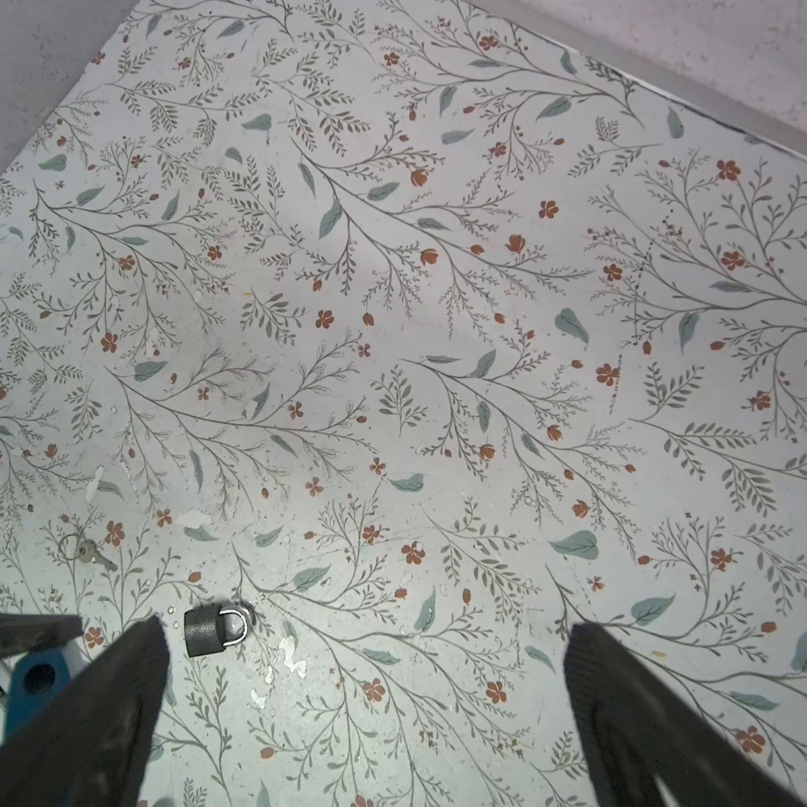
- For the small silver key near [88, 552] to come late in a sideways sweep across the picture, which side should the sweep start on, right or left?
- Right
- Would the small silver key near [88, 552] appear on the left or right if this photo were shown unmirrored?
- Left
